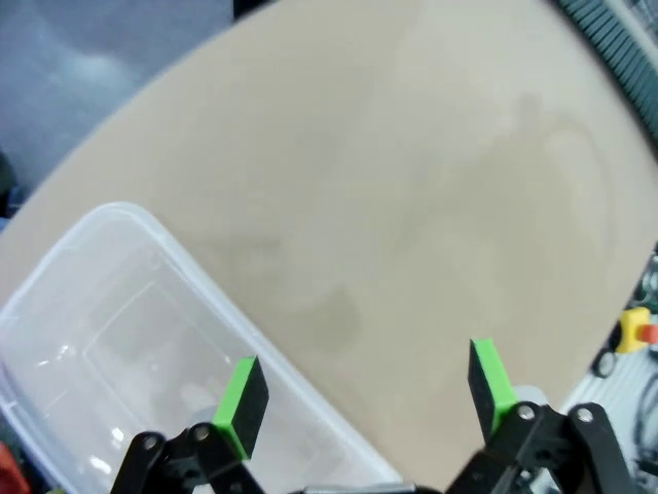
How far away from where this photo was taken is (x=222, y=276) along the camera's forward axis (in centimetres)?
33.2

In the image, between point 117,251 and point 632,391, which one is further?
point 632,391

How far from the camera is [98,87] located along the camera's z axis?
3.869ft

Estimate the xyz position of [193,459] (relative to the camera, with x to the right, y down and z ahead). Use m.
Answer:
(-0.038, 0.057, 0.088)

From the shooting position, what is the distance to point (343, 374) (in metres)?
0.346

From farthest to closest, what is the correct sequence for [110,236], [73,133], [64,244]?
[73,133]
[110,236]
[64,244]

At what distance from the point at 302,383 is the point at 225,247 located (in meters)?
0.151

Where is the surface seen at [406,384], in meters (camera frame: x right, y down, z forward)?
(0.078, 0.133, 0.356)

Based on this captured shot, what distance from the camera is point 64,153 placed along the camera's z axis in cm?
114.3

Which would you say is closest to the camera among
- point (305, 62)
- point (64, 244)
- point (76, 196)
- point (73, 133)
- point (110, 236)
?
point (64, 244)

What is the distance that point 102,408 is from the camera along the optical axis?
301 millimetres

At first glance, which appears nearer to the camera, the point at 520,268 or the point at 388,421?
the point at 388,421

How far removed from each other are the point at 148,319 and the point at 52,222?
14.6 cm

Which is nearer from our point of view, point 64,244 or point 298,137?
point 64,244

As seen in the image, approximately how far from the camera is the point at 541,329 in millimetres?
388

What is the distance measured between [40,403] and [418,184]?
1.522 feet

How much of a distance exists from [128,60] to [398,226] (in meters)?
1.426

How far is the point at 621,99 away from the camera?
0.444 m

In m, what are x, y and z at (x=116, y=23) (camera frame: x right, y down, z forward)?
(-0.915, -0.986, 1.201)

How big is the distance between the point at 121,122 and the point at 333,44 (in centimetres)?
23.9

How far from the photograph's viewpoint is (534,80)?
0.408 meters

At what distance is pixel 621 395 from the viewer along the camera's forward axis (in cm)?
57.2

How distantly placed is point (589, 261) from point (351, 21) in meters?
0.422
